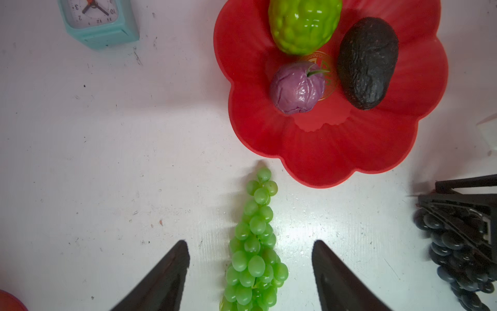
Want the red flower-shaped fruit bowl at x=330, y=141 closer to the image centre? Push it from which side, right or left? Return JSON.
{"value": "right"}

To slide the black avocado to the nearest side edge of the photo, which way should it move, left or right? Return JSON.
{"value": "right"}

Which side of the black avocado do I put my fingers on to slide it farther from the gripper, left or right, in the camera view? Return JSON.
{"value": "left"}

